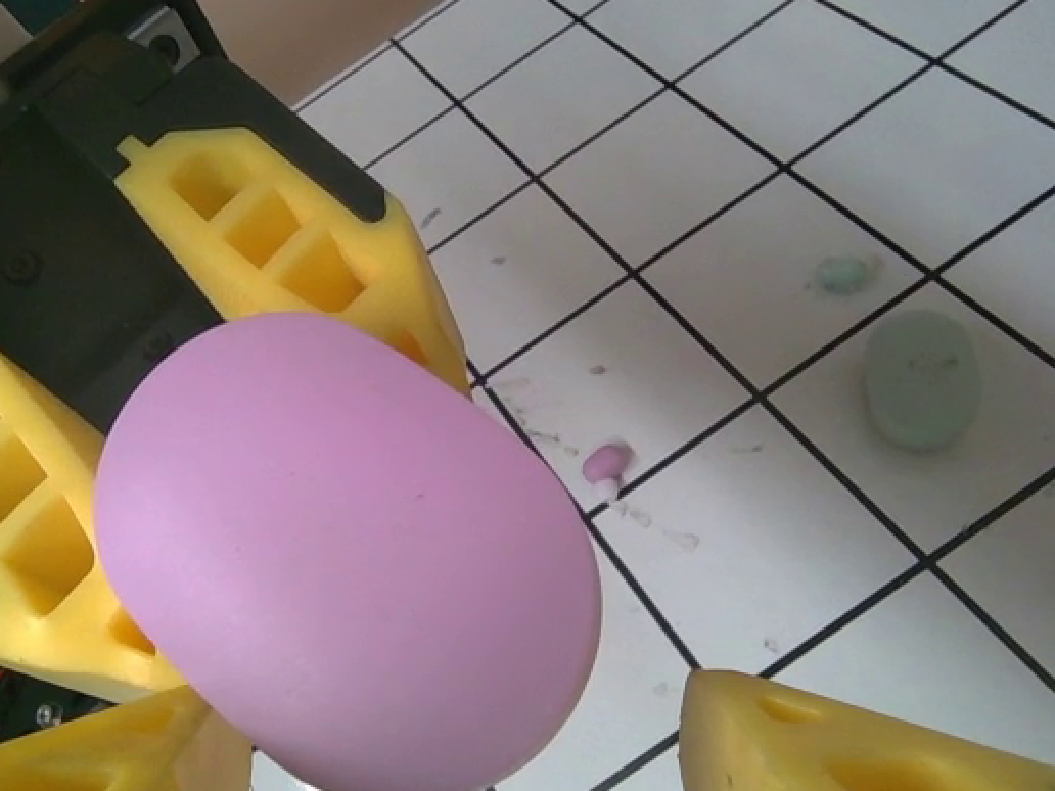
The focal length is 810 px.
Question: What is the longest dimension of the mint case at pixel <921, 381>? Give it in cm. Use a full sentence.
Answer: At its longest, the mint case at pixel <921, 381> measures roughly 6.2 cm.

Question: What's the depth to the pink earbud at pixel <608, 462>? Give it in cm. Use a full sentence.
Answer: In camera coordinates, the pink earbud at pixel <608, 462> has a depth of 38.8 cm.

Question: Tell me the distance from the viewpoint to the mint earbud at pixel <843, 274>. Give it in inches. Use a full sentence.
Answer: The z-distance from the camera to the mint earbud at pixel <843, 274> is 15.1 in.

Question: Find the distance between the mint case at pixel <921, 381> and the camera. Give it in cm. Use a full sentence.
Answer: Measured from the camera, the mint case at pixel <921, 381> is 33.1 cm away.

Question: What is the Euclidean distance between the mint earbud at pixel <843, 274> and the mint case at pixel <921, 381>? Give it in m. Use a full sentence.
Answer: The 3D distance between the mint earbud at pixel <843, 274> and the mint case at pixel <921, 381> comes to 0.075 m.

